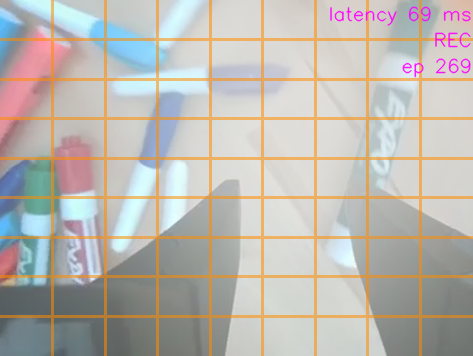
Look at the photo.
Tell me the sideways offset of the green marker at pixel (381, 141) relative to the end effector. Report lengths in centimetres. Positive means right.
4.1
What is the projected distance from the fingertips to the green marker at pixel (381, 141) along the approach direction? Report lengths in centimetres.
6.5
